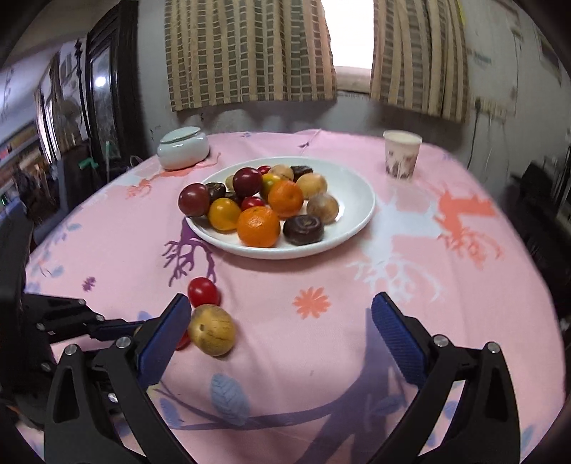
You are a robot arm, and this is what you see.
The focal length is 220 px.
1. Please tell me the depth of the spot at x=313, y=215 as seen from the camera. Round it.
25 centimetres
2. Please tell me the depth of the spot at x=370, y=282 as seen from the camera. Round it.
20 centimetres
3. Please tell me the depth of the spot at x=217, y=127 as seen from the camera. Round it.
111 centimetres
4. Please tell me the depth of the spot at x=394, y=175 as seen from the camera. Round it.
35 centimetres
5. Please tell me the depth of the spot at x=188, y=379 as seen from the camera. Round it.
13 centimetres
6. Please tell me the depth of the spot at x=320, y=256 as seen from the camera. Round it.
23 centimetres
